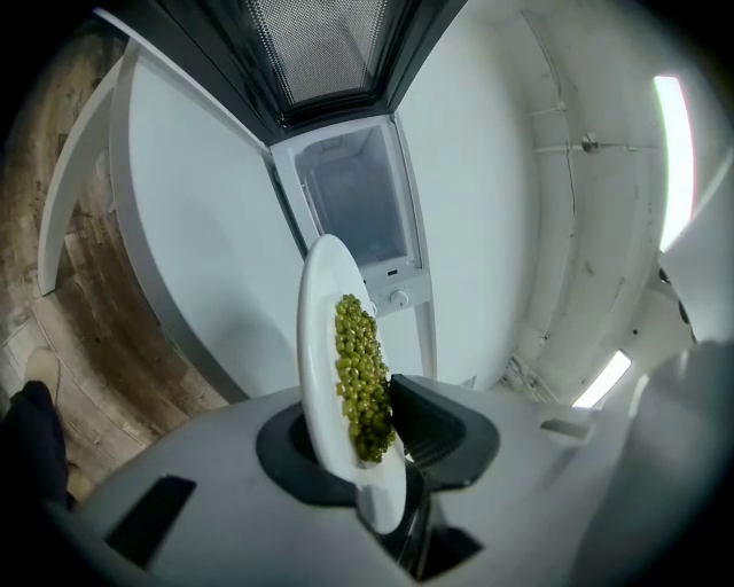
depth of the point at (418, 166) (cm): 112.0
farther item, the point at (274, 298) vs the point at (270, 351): point at (274, 298)
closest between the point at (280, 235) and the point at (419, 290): point at (280, 235)
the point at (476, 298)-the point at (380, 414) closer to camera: point at (380, 414)
